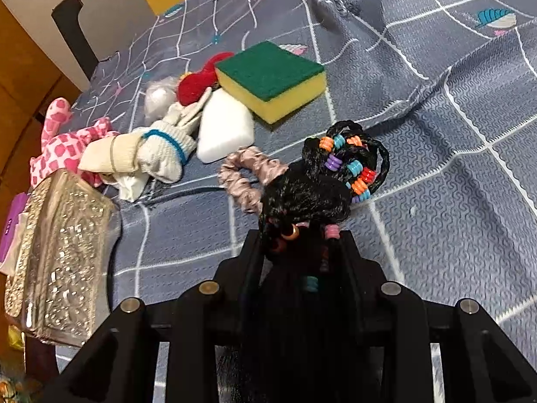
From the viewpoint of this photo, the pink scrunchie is 0.218 m away.
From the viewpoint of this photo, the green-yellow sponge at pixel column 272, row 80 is 0.226 m away.
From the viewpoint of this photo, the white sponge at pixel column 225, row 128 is 0.248 m away.
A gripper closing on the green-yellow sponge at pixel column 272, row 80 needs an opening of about 0.076 m.
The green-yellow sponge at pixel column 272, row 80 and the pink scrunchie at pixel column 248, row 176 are 0.086 m apart.
